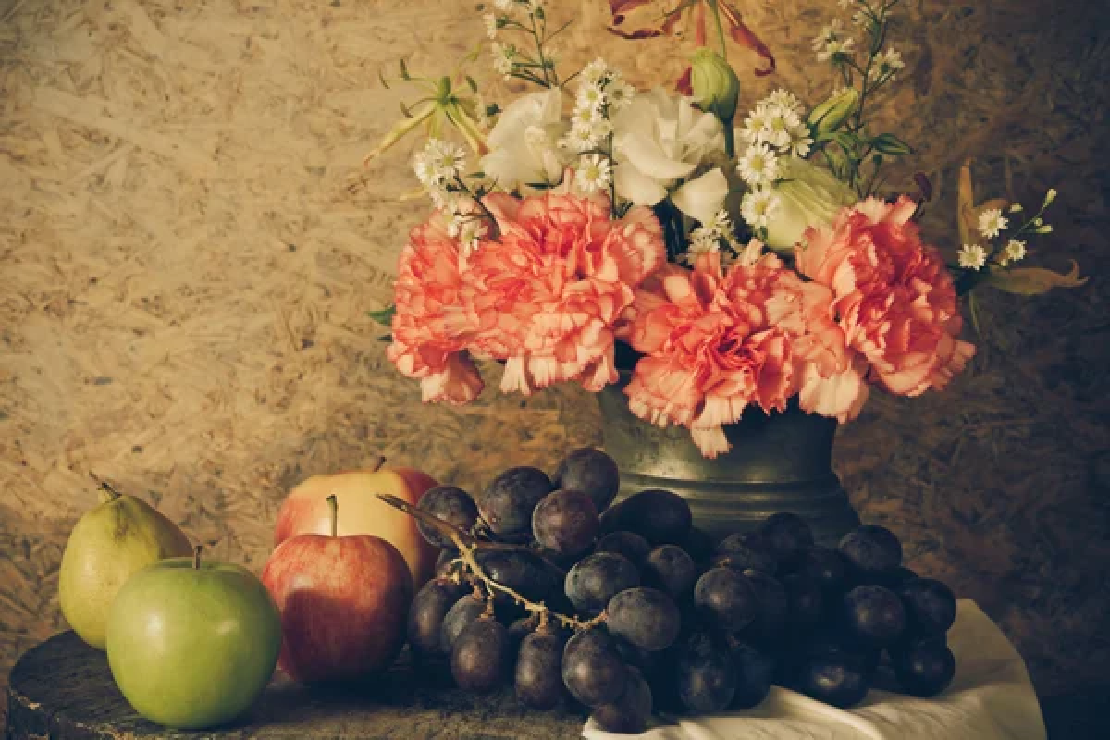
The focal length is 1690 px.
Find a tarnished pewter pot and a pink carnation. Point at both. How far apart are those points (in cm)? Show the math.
Tarnished pewter pot: pixel (737, 474), depth: about 82.4 cm
Pink carnation: pixel (879, 309), depth: about 76.6 cm
Gap across the image: about 9.7 cm
Depth gap = 82.4 - 76.6 = 5.8 cm
Distance = sqrt(gap across the image^2 + depth gap^2) = sqrt(9.7^2 + 5.8^2) = 11.3 cm
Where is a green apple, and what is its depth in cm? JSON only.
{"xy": [193, 642], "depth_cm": 70.8}
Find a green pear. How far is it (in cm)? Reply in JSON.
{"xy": [111, 557], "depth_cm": 80.9}
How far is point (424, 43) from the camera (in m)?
1.03
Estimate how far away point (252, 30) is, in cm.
101.9
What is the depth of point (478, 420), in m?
1.06
